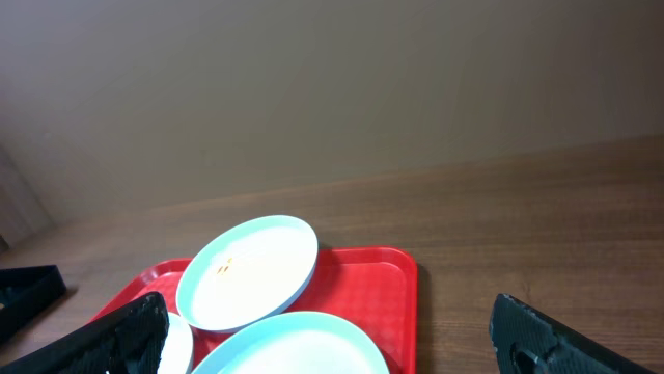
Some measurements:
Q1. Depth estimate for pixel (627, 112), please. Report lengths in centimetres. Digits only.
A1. 47.8

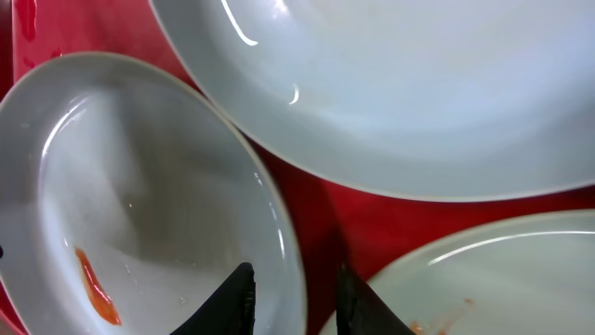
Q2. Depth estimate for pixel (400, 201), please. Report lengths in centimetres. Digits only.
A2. 11.4

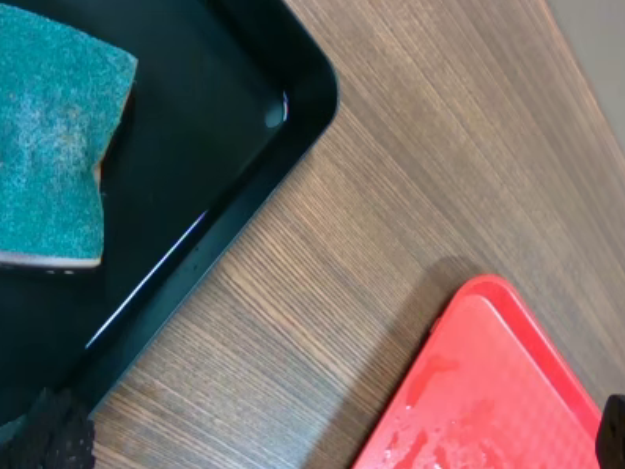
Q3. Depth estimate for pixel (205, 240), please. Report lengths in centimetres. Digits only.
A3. 24.9

